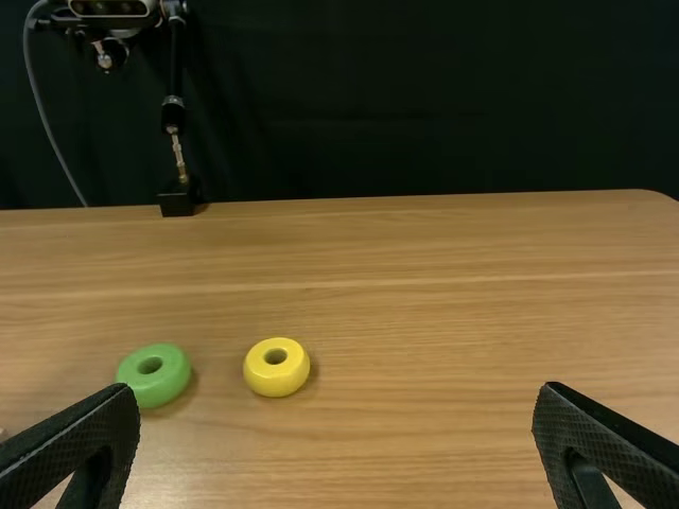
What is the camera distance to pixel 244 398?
0.301 metres

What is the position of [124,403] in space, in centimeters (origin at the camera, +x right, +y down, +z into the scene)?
(-4.6, 3.2, 9.0)

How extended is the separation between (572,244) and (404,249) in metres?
0.196

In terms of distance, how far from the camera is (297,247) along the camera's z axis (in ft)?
1.628

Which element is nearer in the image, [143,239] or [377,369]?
[377,369]

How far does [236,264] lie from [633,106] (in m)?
0.675

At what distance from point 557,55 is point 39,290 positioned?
765mm

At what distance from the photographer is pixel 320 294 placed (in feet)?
1.344

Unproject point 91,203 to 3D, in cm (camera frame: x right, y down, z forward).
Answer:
(-44.1, -9.8, 74.8)

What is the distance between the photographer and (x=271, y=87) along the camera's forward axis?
0.658 m

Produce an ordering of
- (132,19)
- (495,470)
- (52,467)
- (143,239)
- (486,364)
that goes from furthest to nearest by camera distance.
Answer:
(143,239) → (132,19) → (486,364) → (495,470) → (52,467)

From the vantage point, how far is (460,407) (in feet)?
0.938

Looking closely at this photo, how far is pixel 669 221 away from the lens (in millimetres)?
519

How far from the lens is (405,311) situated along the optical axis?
0.382 m

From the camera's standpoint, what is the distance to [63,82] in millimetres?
641

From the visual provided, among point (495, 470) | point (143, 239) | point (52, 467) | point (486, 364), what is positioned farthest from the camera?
point (143, 239)

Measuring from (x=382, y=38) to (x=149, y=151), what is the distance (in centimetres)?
42.3

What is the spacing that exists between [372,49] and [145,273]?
0.461m

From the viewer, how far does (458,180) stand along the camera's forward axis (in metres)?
0.727

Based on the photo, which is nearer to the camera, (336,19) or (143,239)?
(143,239)

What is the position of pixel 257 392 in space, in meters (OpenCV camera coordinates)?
(-0.056, 0.101, 0.304)

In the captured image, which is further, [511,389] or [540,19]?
[540,19]

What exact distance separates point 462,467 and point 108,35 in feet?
1.824
